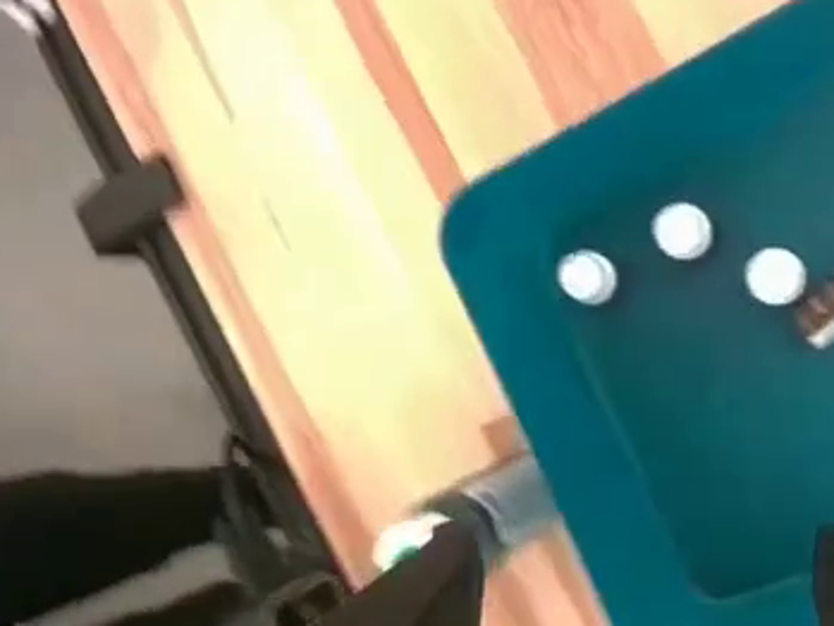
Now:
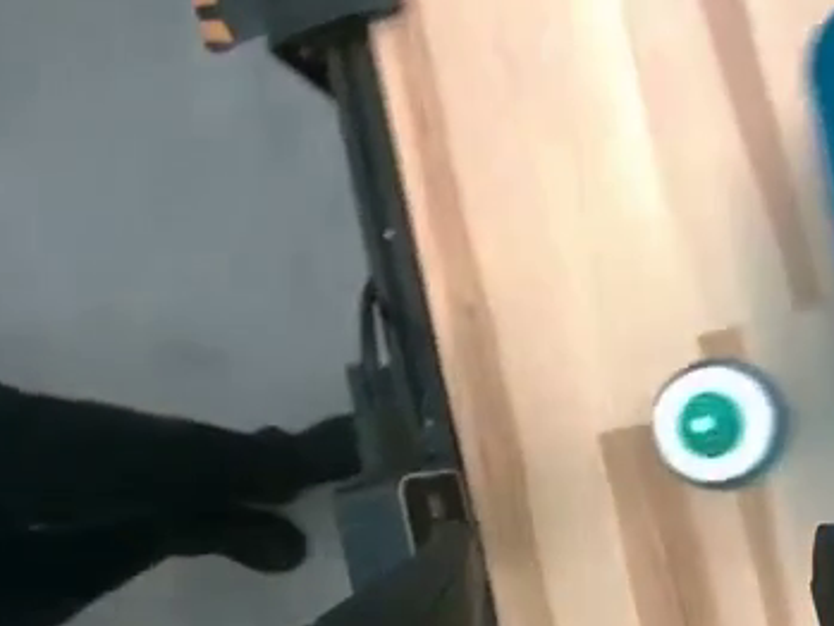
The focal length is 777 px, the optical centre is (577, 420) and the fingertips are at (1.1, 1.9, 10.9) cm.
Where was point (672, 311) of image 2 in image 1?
[457, 411]
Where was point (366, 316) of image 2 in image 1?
[228, 462]
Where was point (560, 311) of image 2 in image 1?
[374, 426]
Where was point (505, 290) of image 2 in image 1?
[329, 414]
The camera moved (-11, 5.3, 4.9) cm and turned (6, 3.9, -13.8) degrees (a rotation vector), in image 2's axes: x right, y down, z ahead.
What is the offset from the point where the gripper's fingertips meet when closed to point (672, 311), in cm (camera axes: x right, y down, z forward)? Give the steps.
Match in image 1: (457, 411)
Lens distortion: small
Corrected for the turn = (457, 411) rotated by (-6, -3.9, 13.8) degrees = (398, 457)
Disparity in x = 398 - 672 = -274 px
Pixels from centre = 398 - 577 = -179 px
Depth = (focal length · move right - pixels from centre · move ahead) / disparity = (777 · (-11) - (-179) · 4.9) / (-274) = (-8547 - (-877.1)) / (-274) = -7669.9 / (-274) = 28.0 cm
Right of the camera = (x - centre x) · depth / focal length = (672 - 577) · 28.0 / 777 = 3.4 cm
Down from the camera = (y - centre y) · depth / focal length = (311 - 420) · 28.0 / 777 = -3.9 cm
Offset = (right, down, depth) - fingertips = (3.4, -3.9, 28.0) - (1.1, 1.9, 10.9) = (2.3, -5.8, 17.1) cm
Between the fingers? no
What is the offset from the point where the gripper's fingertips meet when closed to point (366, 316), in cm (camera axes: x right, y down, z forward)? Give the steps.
Match in image 1: (228, 462)
Lens distortion: small
Corrected for the turn = (228, 462) rotated by (-6, -3.9, 13.8) degrees = (151, 452)
Disparity in x = 151 - 366 = -215 px
Pixels from centre = 151 - 577 = -426 px
Depth = (focal length · move right - pixels from centre · move ahead) / disparity = (777 · (-11) - (-426) · 4.9) / (-215) = (-8547 - (-2087.4)) / (-215) = -6459.6 / (-215) = 30.0 cm
Right of the camera = (x - centre x) · depth / focal length = (366 - 577) · 30.0 / 777 = -8.1 cm
Down from the camera = (y - centre y) · depth / focal length = (316 - 420) · 30.0 / 777 = -4.0 cm
Offset = (right, down, depth) - fingertips = (-8.1, -4.0, 30.0) - (1.1, 1.9, 10.9) = (-9.2, -5.9, 19.1) cm
Between the fingers? no
